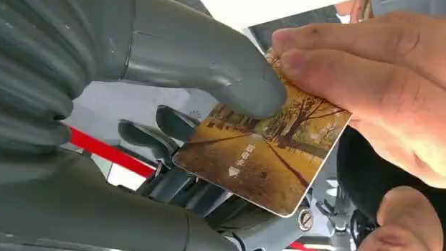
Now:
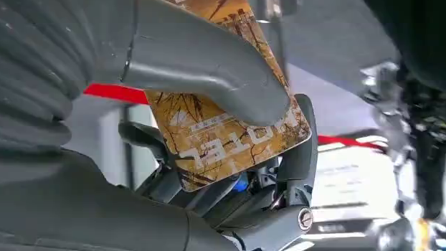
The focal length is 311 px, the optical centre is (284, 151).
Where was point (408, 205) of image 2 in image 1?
out of view
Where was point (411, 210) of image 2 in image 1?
out of view
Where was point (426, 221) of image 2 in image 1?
out of view
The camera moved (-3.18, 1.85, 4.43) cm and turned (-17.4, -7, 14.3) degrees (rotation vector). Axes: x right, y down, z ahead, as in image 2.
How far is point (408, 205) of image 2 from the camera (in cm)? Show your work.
Match in image 1: out of view, so can't triangulate
Estimated depth: about 139.7 cm
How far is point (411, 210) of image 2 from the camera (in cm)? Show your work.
Match in image 1: out of view, so can't triangulate
Estimated depth: about 139.6 cm
